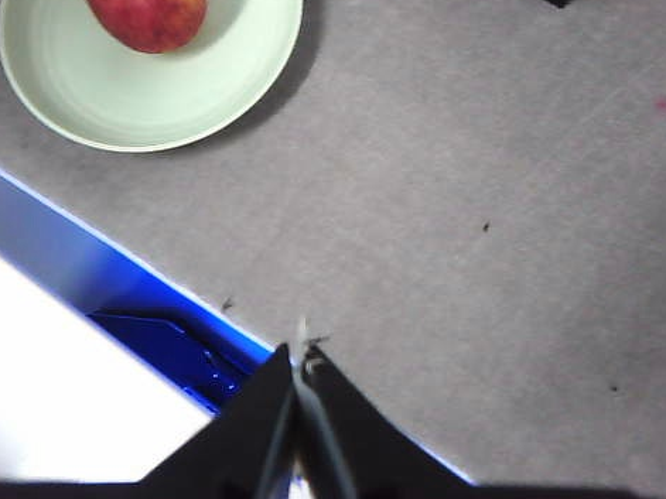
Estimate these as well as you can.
The estimated distance from the green plate at pixel <246, 27> to pixel <53, 337> is 0.233 meters.
Seen from the camera, the green plate at pixel <246, 27> lies at a depth of 0.419 meters.
Looking at pixel <611, 423> and pixel <389, 465>, the camera sits closer to pixel <389, 465>.
